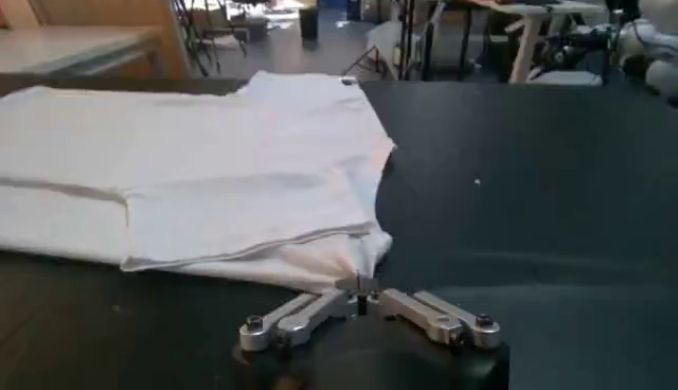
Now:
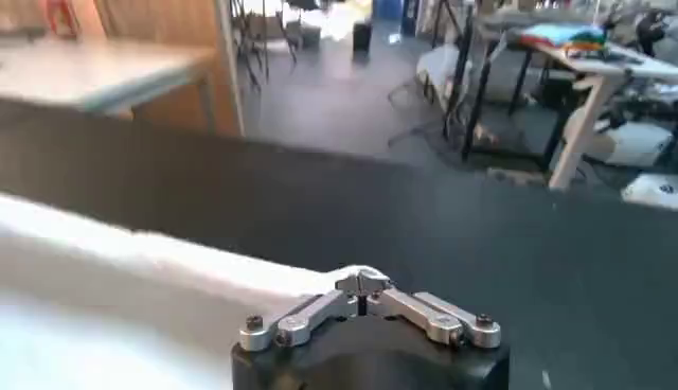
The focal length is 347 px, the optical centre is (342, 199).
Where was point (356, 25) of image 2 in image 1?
[301, 11]
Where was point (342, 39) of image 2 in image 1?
[290, 28]
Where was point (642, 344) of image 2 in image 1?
[548, 155]
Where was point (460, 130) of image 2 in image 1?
hidden
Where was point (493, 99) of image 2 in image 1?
[441, 66]
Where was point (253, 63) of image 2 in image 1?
[202, 58]
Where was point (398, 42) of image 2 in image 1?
[346, 26]
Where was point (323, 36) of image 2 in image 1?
[270, 27]
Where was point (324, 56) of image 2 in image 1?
[273, 46]
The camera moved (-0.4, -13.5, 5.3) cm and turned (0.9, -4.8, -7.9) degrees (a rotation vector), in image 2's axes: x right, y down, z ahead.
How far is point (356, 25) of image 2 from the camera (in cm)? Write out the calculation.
Same point in image 1: (301, 11)
Lens distortion: small
Corrected for the turn = (301, 11) rotated by (-0.9, 4.8, 7.9) degrees = (356, 17)
Disparity in y = 17 - 25 = -8 px, too small to triangulate
Estimated depth ≈ 497.9 cm
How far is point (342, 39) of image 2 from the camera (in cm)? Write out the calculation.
Same point in image 1: (290, 28)
Lens distortion: small
Corrected for the turn = (290, 28) rotated by (-0.9, 4.8, 7.9) degrees = (343, 32)
Disparity in y = 32 - 39 = -7 px, too small to triangulate
Estimated depth ≈ 568.3 cm
